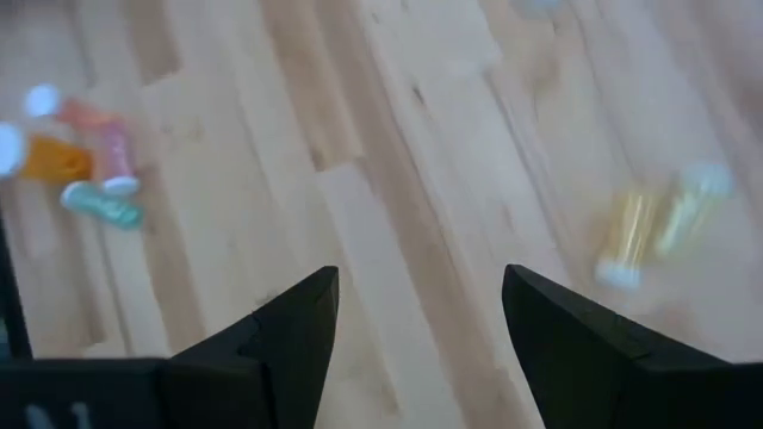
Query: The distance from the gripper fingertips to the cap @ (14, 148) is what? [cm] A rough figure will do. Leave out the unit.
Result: 36
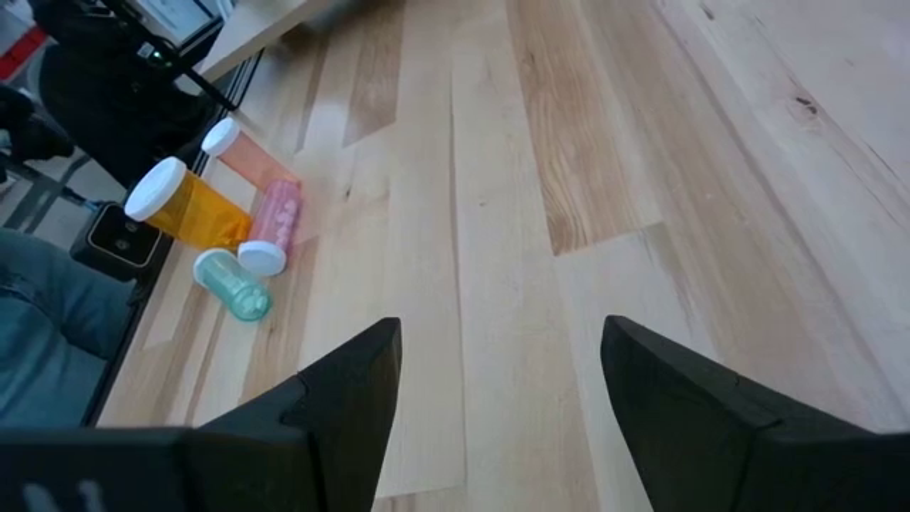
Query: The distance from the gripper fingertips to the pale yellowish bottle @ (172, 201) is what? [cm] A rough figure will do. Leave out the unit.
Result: 25
